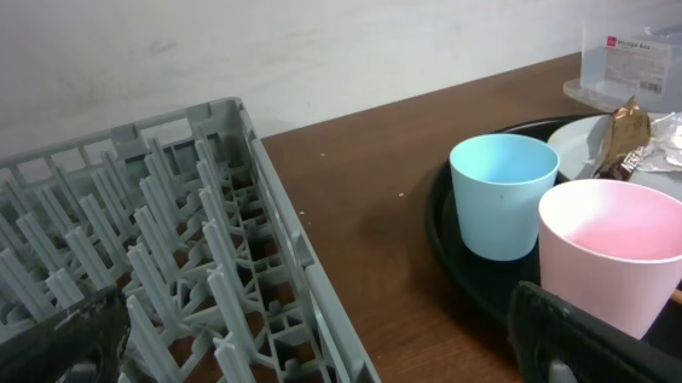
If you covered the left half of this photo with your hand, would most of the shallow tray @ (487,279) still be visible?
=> Yes
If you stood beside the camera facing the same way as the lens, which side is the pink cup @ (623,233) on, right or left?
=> Right
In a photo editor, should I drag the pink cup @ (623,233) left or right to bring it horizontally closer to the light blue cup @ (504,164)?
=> Left
